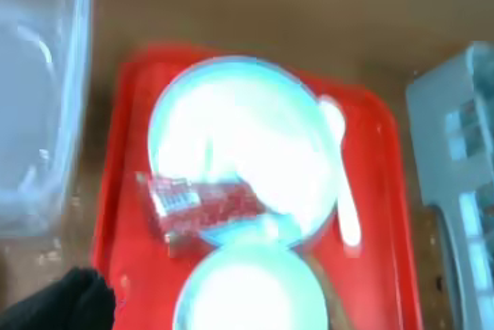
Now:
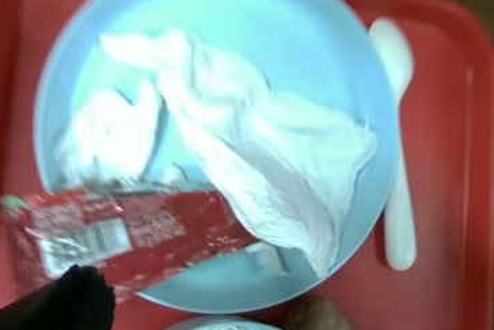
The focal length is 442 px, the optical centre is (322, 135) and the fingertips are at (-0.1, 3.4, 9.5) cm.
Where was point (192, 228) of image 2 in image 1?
[232, 199]
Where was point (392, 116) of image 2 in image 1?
[337, 149]
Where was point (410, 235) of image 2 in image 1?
[356, 224]
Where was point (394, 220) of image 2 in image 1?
[344, 215]
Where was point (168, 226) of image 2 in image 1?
[220, 196]
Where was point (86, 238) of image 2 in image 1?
[178, 197]
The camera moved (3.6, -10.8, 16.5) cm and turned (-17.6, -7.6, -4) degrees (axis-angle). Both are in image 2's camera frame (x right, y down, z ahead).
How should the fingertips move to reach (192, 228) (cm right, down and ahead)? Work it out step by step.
Match in image 1: (232, 199)
Lens distortion: small
With the camera's turn undone = (232, 199) rotated by (17.6, 7.6, 4) degrees = (292, 58)
Disparity in y = 58 - 228 = -170 px
Pixels from centre = 58 - 135 = -77 px
Depth = (focal length * move down - pixels from centre * move ahead) / disparity = (442 * (-10.8) - (-77) * 16.5) / (-170) = (-4773.6 - (-1270.5)) / (-170) = -3503.1 / (-170) = 20.6 cm
Right of the camera = (x - centre x) * depth / focal length = (192 - 322) * 20.6 / 442 = -6.1 cm
Down from the camera = (y - centre y) * depth / focal length = (228 - 135) * 20.6 / 442 = 4.3 cm
Offset = (right, down, depth) - fingertips = (-6.1, 4.3, 20.6) - (-0.1, 3.4, 9.5) = (-6.0, 0.9, 11.1) cm
If I closed now, would that point be between the fingertips? no
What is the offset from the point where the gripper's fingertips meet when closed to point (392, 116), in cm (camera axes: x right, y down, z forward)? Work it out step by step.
Match in image 1: (337, 149)
Lens distortion: small
With the camera's turn undone = (337, 149) rotated by (17.6, 7.6, 4) degrees = (402, 12)
Disparity in y = 12 - 116 = -104 px
Pixels from centre = 12 - 135 = -123 px
Depth = (focal length * move down - pixels from centre * move ahead) / disparity = (442 * (-10.8) - (-123) * 16.5) / (-104) = (-4773.6 - (-2029.5)) / (-104) = -2744.1 / (-104) = 26.4 cm
Right of the camera = (x - centre x) * depth / focal length = (392 - 322) * 26.4 / 442 = 4.2 cm
Down from the camera = (y - centre y) * depth / focal length = (116 - 135) * 26.4 / 442 = -1.1 cm
Offset = (right, down, depth) - fingertips = (4.2, -1.1, 26.4) - (-0.1, 3.4, 9.5) = (4.3, -4.5, 16.9) cm
If I closed now, would that point be between the fingertips? no
